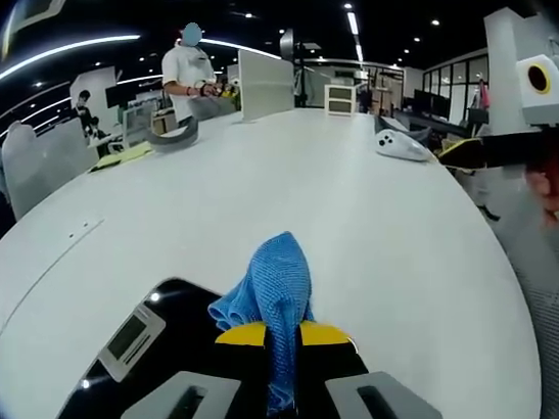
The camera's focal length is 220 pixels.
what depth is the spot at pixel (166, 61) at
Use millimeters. Around 1056mm
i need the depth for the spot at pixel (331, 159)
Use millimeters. Around 415mm
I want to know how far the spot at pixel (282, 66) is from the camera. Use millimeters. Around 1173mm
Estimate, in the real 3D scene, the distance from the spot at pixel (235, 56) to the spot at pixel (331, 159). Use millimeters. Around 6152mm
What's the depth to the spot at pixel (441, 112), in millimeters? Around 2330mm
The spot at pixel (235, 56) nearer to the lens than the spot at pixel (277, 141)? No
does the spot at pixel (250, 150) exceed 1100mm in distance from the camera No
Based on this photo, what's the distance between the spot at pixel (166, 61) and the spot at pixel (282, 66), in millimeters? Around 790mm
